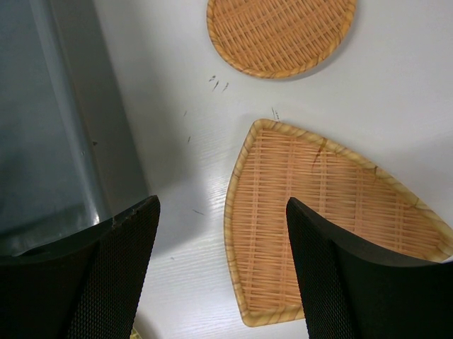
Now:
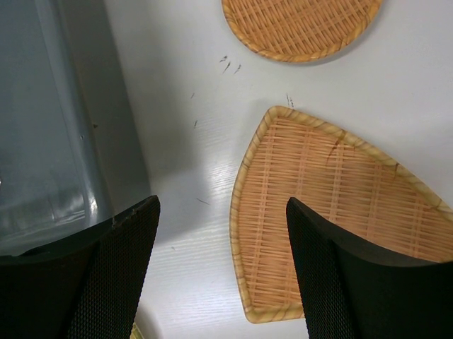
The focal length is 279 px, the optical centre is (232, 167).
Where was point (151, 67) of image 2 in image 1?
[146, 89]
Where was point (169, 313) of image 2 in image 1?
[171, 323]
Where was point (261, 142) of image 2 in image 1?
[249, 153]
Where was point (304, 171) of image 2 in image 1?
[291, 179]
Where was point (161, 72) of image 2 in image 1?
[156, 93]
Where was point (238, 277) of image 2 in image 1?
[234, 283]
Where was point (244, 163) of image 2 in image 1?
[234, 174]
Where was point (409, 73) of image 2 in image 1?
[384, 82]
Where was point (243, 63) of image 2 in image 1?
[230, 82]
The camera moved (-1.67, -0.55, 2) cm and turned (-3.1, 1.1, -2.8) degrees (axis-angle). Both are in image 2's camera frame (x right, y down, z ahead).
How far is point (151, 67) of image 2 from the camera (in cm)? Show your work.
Match in image 1: (146, 89)
Lens distortion: small
Without the rotation = (146, 89) rotated by (3.1, -1.1, 2.8) degrees = (143, 68)
Parallax in x = 143 − 151 = -8 px, too small to triangulate
Depth by eye ≈ 35.7 cm
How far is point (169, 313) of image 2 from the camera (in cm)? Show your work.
Match in image 1: (171, 323)
Lens distortion: small
Without the rotation = (171, 323) rotated by (3.1, -1.1, 2.8) degrees = (160, 301)
Parallax in y = 301 − 313 = -12 px
Pixels from centre = 301 − 167 = 134 px
Depth = (focal length × move down − pixels from centre × move ahead) ÷ parallax = (279 × (-0.55) − 134 × 2) ÷ (-12) = (-153.45 − 268) ÷ (-12) = -421.45 ÷ (-12) = 35.1 cm
